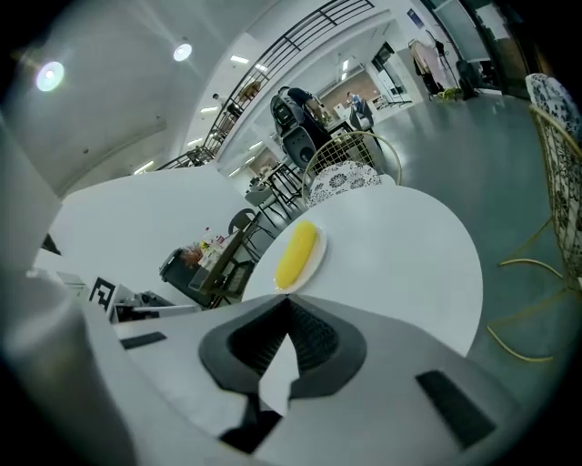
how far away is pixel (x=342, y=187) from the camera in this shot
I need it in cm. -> About 72.2 centimetres from the camera.
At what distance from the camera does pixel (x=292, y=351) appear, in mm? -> Depth: 169 millimetres.
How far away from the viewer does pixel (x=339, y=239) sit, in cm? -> It's about 27.8 centimetres away.
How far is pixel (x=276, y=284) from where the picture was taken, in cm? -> It's 27.9 centimetres away.
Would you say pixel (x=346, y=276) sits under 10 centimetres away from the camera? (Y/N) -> N.
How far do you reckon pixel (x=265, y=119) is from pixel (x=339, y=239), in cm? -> 492.6 centimetres
